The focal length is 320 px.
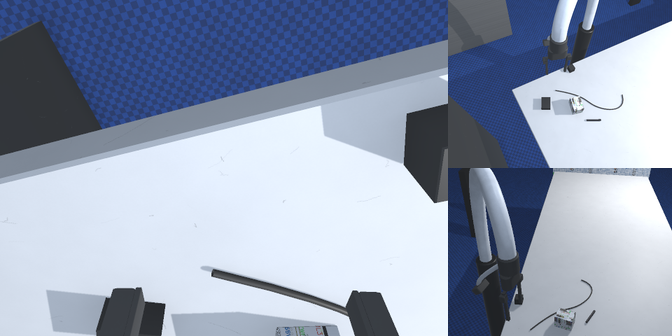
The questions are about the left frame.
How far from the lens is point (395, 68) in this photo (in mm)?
138

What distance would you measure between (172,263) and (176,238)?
0.023m

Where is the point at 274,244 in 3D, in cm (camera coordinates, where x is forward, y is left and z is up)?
(18.5, -2.9, -4.4)

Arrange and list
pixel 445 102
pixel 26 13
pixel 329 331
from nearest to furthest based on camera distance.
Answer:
pixel 445 102 → pixel 329 331 → pixel 26 13

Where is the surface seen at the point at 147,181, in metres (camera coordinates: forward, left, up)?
(0.157, 0.037, -0.007)

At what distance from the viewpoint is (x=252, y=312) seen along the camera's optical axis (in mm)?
227

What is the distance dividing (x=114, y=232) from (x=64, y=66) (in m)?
0.764

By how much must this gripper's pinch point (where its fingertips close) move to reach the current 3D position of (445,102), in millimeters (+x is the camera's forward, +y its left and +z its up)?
(19, -84, 73)

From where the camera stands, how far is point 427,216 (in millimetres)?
174

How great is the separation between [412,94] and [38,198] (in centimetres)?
17.8

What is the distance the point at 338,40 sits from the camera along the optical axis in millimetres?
791

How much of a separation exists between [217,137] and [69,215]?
0.090m

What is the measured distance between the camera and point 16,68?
0.635 meters

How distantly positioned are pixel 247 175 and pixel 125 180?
0.059m

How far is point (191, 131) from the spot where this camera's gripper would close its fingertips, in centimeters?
7.1

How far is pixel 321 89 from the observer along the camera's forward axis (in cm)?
14.1

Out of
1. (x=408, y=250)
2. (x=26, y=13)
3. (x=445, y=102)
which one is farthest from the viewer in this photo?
(x=26, y=13)

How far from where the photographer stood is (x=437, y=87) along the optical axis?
13.1cm

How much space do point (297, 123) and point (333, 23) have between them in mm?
742

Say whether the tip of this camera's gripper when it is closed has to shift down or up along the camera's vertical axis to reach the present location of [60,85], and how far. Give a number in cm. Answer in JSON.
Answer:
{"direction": "up", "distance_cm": 24.3}

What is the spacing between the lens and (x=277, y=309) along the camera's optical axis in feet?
0.739

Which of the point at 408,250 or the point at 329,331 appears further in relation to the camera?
the point at 329,331

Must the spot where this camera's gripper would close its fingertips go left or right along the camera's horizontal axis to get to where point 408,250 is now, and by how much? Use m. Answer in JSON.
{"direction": "right", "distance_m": 0.100}

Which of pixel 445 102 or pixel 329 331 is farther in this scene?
pixel 329 331

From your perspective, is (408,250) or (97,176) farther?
(408,250)

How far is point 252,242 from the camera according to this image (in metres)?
0.184

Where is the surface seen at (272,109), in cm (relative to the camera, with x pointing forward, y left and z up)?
(13.9, -2.1, 2.5)
